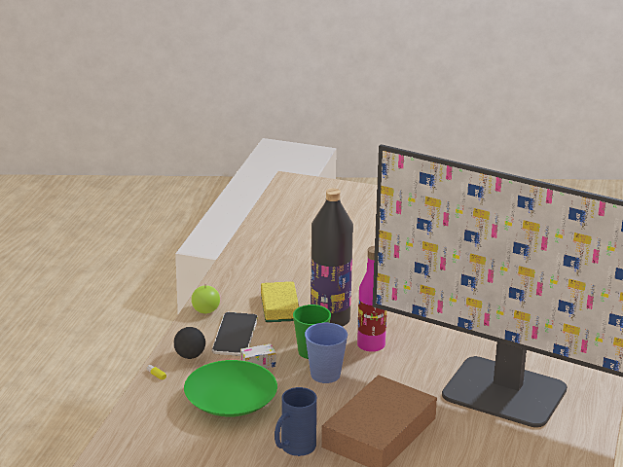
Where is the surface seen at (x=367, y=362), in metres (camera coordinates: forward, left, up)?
(2.950, -0.116, -0.268)

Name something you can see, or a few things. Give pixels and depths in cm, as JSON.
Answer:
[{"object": "box", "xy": [379, 422], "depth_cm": 268.2}]

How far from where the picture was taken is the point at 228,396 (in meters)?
2.832

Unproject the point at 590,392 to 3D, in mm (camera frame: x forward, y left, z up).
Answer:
(2867, -563, -321)

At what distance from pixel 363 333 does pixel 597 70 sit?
2.607 m

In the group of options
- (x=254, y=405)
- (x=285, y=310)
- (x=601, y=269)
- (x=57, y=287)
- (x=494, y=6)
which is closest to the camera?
(x=601, y=269)

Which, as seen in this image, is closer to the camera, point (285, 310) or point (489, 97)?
point (285, 310)

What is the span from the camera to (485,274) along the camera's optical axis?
2.755 meters

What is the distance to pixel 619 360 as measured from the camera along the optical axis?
2.697 m

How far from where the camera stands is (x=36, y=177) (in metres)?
5.432

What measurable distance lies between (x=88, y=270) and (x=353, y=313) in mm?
1915

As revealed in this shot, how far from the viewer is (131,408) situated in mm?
2801

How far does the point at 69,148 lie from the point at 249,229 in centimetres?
212.5

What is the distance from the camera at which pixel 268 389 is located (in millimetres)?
2830

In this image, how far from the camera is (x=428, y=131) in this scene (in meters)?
5.375

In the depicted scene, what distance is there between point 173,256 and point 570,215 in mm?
2503

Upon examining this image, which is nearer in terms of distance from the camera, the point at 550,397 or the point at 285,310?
the point at 550,397

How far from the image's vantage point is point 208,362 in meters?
2.943
